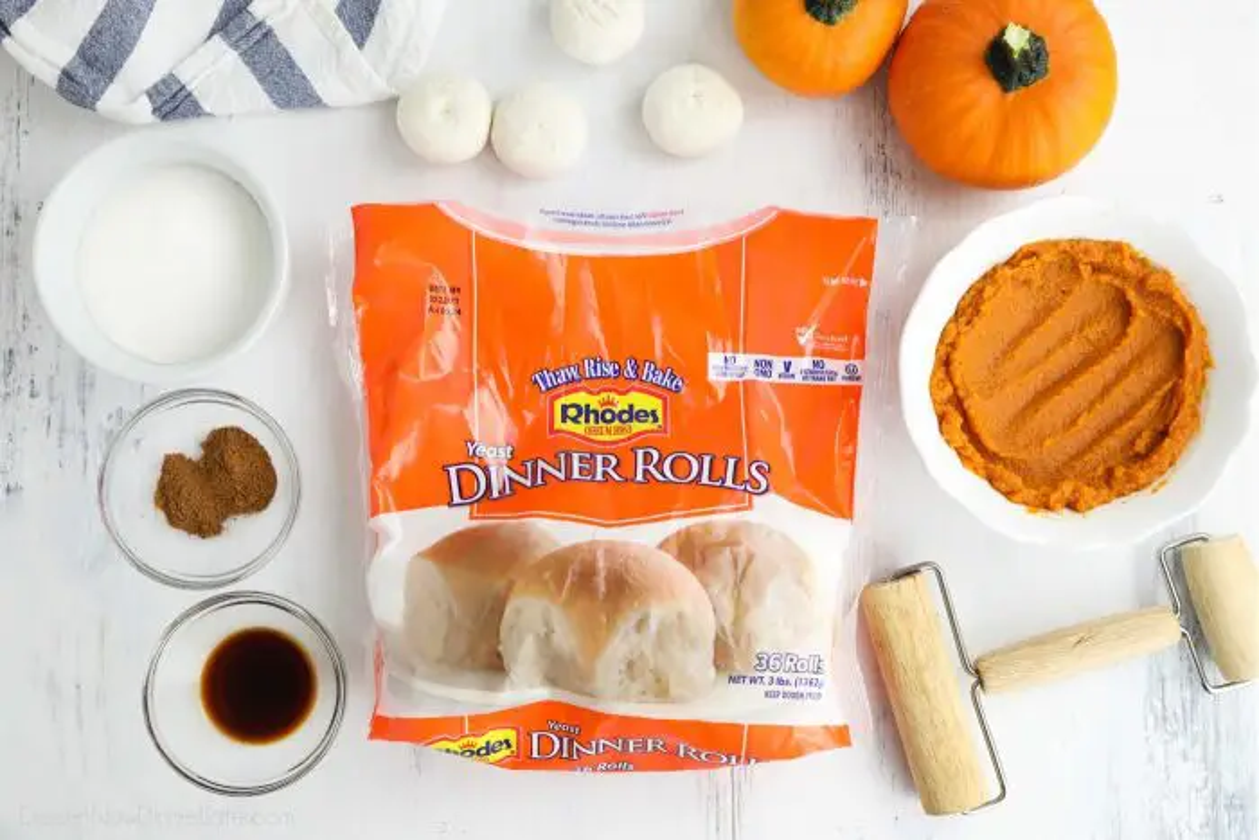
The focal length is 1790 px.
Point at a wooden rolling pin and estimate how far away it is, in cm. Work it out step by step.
Location: (925, 695)
Edge pixels: (891, 581), (959, 812)
Size in pixels = sqrt((959 - 891)^2 + (812 - 581)^2) = 241 px
Actual size ≈ 10.9 cm
Depth = focal length * actual size / size in pixels = 1790 * 10.9 / 241 = 81.0 cm
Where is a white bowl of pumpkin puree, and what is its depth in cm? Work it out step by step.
Location: (1078, 375)
Edge pixels: (901, 353), (1250, 396)
Size in pixels = sqrt((1250 - 901)^2 + (396 - 353)^2) = 352 px
Actual size ≈ 16.0 cm
Depth = focal length * actual size / size in pixels = 1790 * 16.0 / 352 = 81.4 cm
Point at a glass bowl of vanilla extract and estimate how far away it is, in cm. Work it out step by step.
Location: (245, 693)
Edge pixels: (177, 772), (312, 616)
Size in pixels = sqrt((312 - 177)^2 + (772 - 616)^2) = 206 px
Actual size ≈ 9.6 cm
Depth = focal length * actual size / size in pixels = 1790 * 9.6 / 206 = 83.4 cm
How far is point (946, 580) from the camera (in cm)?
84.9
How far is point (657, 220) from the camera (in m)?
0.838
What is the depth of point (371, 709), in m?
0.835
